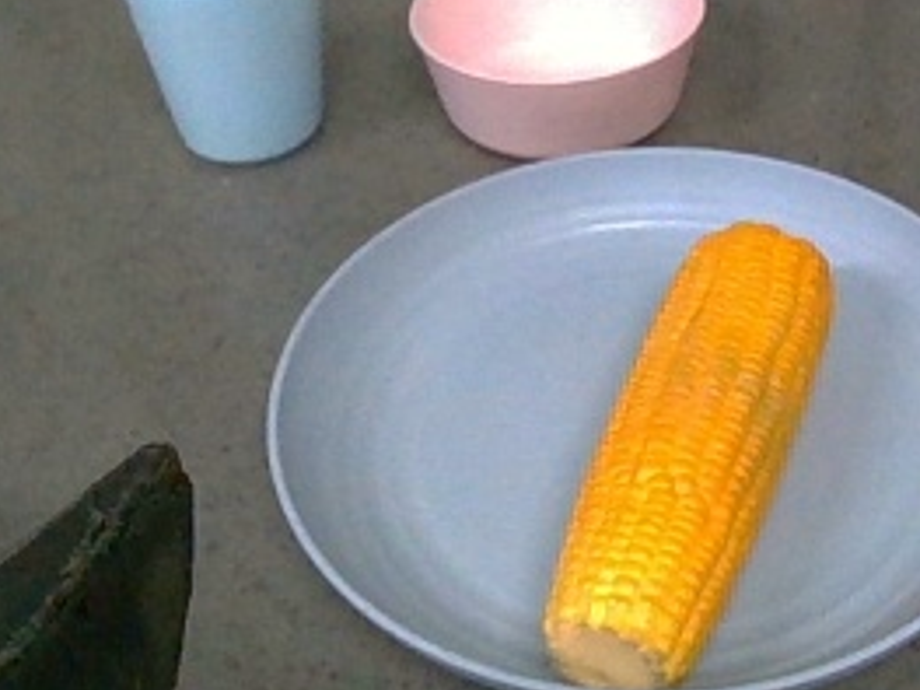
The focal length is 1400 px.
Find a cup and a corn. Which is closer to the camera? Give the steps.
Cup: at (232, 33), depth ≈ 50.6 cm
Corn: at (704, 418), depth ≈ 36.1 cm
Comparison: 36.1 < 50.6
Answer: corn
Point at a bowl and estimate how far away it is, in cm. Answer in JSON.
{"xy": [557, 43], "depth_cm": 59.9}
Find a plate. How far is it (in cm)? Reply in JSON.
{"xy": [449, 373], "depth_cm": 43.6}
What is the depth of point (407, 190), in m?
0.53
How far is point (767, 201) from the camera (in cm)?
48.1
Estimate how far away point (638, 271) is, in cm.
47.4
